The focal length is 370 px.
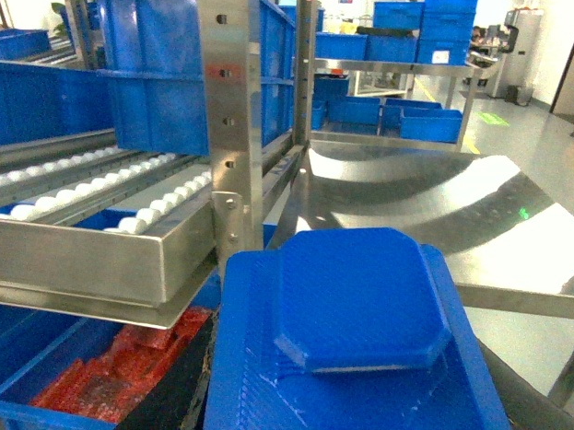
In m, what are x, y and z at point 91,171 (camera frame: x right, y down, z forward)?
(-0.404, -0.090, 0.785)

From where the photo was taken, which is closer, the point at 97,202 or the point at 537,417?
the point at 537,417

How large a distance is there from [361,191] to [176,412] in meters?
0.753

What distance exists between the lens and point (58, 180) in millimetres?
701

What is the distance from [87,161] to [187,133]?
211mm

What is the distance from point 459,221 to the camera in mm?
671

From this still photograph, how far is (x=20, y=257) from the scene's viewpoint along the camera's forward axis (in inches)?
14.72

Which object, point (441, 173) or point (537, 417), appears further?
point (441, 173)

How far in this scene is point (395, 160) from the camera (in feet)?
3.188

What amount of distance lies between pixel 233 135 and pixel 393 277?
372 mm

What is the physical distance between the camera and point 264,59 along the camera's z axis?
86.0 centimetres

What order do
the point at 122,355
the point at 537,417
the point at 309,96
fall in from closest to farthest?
the point at 537,417 → the point at 122,355 → the point at 309,96

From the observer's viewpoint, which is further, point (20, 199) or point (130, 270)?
point (20, 199)

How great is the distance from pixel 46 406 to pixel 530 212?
0.988m

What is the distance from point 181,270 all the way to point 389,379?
350 mm

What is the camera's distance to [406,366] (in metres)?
0.059

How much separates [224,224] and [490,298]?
37.6cm

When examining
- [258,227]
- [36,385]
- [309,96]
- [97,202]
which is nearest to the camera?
[258,227]

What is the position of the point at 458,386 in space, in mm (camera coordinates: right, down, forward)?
(29, 29, 61)

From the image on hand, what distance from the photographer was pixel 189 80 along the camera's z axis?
0.786 meters

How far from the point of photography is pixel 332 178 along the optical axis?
85.8 cm

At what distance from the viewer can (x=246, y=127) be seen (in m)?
0.411

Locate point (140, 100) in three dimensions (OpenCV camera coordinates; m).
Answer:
(-0.317, -0.248, 0.824)
